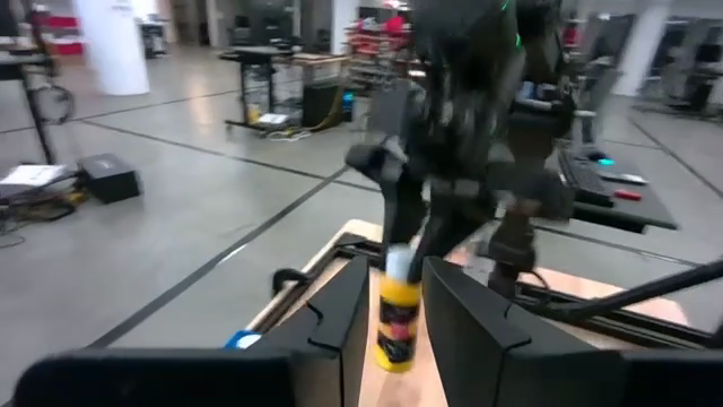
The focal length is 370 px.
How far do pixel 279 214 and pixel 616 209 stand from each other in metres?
2.212

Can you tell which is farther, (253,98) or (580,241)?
(253,98)

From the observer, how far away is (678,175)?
12.797ft

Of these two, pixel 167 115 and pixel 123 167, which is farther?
pixel 167 115

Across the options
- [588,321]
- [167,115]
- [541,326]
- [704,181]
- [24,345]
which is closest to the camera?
[541,326]

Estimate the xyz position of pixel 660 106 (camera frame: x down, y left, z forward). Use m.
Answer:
(-1.432, -4.230, 5.180)

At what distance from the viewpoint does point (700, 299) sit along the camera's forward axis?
2.129 meters

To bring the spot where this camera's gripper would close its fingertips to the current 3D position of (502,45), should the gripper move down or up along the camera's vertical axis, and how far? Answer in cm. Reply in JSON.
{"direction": "up", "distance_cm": 12.3}

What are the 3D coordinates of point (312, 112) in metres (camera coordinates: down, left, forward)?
(-1.186, 0.658, 4.600)

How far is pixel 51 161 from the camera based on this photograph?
293.5cm

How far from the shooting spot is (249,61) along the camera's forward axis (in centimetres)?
413.2

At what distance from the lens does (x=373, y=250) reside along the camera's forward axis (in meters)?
0.856

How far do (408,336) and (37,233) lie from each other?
118.11 inches

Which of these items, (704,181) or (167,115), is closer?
(704,181)

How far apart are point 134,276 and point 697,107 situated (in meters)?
6.765

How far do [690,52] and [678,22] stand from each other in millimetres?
431

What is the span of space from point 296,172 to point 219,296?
1766 millimetres

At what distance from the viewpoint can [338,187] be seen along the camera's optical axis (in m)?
3.278

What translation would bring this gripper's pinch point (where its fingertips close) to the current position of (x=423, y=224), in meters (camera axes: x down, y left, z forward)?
(-0.004, -0.041, 0.212)

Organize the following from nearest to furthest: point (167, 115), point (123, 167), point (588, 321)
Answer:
point (588, 321) < point (123, 167) < point (167, 115)

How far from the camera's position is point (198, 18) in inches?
248.73

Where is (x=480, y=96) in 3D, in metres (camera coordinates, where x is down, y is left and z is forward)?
(-0.076, -0.080, 0.250)

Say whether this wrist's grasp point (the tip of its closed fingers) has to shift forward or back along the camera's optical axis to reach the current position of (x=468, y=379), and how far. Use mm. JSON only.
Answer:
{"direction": "back", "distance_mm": 37}

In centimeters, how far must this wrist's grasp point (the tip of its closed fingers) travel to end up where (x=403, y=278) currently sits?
17.0

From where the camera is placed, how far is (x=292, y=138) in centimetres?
440.3

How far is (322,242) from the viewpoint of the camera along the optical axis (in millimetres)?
2477

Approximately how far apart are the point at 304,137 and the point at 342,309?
177.29 inches
